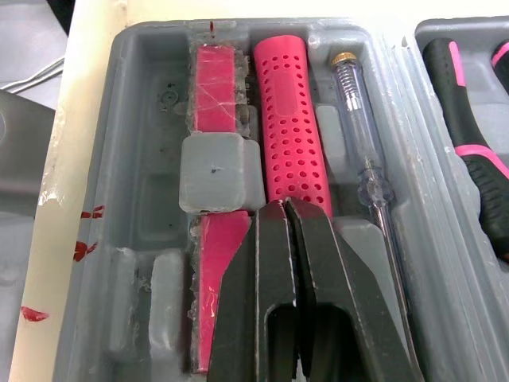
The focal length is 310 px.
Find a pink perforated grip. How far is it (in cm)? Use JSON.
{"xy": [290, 136], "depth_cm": 11.3}
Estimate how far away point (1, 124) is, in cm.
23.7
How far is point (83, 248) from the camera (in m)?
0.096
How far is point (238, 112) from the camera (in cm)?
12.1
